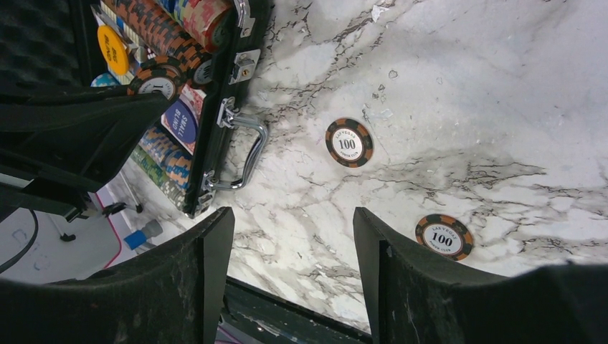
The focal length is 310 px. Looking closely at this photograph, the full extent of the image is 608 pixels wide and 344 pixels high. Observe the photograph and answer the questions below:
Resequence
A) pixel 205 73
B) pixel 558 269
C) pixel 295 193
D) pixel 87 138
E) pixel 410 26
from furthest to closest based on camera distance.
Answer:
pixel 295 193, pixel 205 73, pixel 87 138, pixel 410 26, pixel 558 269

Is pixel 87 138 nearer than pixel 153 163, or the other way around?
pixel 87 138

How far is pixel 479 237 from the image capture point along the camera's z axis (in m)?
0.21

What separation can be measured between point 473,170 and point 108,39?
351 mm

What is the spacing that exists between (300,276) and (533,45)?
31.9 centimetres

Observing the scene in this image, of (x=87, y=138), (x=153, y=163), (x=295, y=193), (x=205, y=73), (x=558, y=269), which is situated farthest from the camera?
(x=153, y=163)

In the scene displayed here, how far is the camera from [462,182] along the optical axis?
20.1cm

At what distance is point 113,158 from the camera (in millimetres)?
231

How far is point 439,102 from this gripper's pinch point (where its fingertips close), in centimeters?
11.2

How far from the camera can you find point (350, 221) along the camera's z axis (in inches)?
11.01

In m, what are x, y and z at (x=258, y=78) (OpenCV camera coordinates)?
(-0.040, -0.082, 0.266)

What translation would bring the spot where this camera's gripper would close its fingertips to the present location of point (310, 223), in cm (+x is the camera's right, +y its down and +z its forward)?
(1.0, 3.1, 16.7)

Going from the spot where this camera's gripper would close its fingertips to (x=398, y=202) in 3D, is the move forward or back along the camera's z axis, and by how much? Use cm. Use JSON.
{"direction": "forward", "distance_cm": 9.0}

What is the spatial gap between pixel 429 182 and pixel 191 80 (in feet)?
0.66

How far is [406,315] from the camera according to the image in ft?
0.23

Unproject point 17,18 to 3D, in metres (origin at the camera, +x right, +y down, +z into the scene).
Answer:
(-0.288, -0.155, 0.309)

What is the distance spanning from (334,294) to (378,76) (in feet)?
0.82

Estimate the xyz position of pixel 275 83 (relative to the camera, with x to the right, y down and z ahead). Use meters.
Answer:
(-0.025, -0.075, 0.258)

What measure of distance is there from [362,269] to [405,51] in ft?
0.43

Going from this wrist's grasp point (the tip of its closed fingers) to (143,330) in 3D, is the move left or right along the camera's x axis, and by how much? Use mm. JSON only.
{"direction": "left", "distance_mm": 29}

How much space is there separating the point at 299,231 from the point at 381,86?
186 mm

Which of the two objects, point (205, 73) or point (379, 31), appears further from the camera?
point (205, 73)

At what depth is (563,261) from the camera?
185mm

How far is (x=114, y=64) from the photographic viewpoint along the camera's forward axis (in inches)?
12.85

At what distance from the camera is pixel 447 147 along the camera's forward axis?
0.643 feet

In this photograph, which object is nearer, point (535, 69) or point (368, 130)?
point (535, 69)

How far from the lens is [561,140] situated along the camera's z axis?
159 mm
